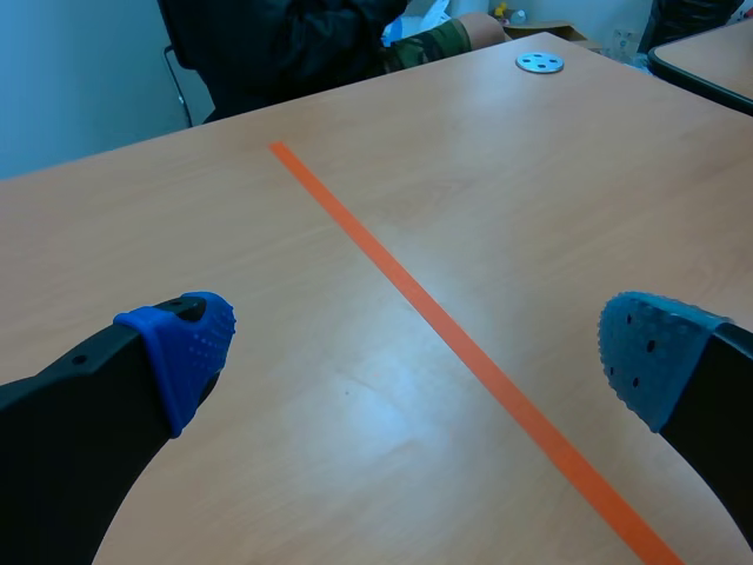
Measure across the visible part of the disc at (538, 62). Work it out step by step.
Actual span ~ 7.1 cm
Opposite edges: (515, 62), (562, 62)
Apparent span = 562 - 515 = 47 px
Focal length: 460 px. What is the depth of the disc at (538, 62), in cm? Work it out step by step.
Distance = focal length * actual span / apparent span = 460 * 7.1 / 47 = 69.5 cm
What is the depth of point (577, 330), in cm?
37.5
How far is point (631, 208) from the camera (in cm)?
47.0
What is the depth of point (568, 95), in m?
0.61
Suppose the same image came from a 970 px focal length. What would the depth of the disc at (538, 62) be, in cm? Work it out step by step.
Distance = focal length * actual span / apparent span = 970 * 7.1 / 47 = 146.5 cm
